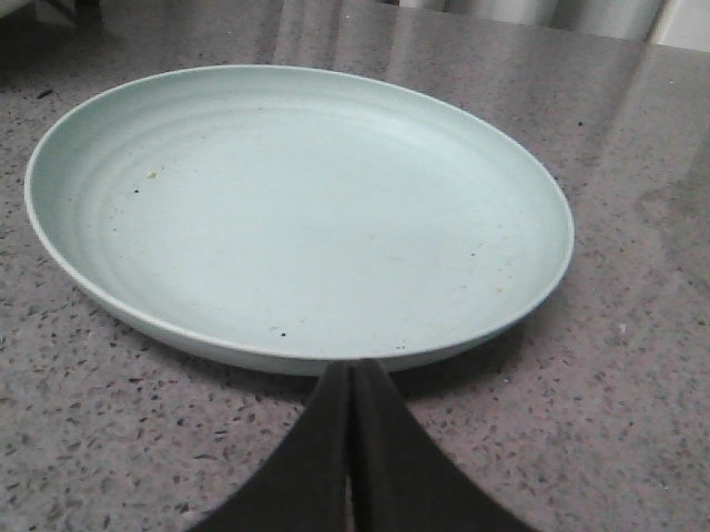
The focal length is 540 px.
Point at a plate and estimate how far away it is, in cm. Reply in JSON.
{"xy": [290, 212], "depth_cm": 23.1}
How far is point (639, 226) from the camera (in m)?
0.266
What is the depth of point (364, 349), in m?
0.176
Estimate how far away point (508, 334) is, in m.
0.195
